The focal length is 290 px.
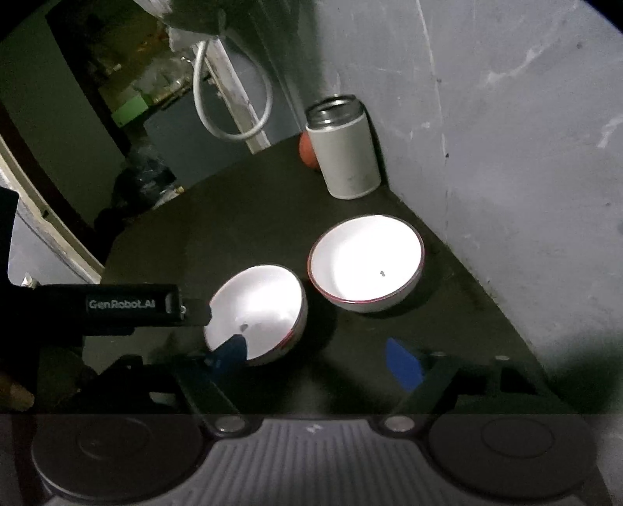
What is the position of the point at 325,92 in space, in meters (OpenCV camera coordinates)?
(0.013, -0.242, 0.346)

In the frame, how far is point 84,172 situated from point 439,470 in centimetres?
201.5

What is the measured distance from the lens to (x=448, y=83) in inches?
5.08

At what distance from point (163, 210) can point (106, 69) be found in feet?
5.470

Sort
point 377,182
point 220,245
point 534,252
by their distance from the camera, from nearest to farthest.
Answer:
point 534,252, point 377,182, point 220,245

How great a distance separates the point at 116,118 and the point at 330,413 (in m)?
1.993

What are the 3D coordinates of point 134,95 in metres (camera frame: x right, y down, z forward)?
(-1.155, -1.100, 1.334)

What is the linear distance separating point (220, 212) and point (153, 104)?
5.419 ft

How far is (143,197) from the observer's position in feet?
4.713

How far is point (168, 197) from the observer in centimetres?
147.3

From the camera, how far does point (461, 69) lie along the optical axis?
0.111 metres

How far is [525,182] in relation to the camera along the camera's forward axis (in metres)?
0.113

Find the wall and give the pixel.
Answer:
(506, 136)

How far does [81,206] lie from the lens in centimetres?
128.5

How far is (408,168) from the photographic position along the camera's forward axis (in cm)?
24.4

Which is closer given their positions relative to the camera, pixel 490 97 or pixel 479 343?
pixel 490 97

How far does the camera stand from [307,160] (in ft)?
1.162

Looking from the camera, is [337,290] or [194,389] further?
[337,290]
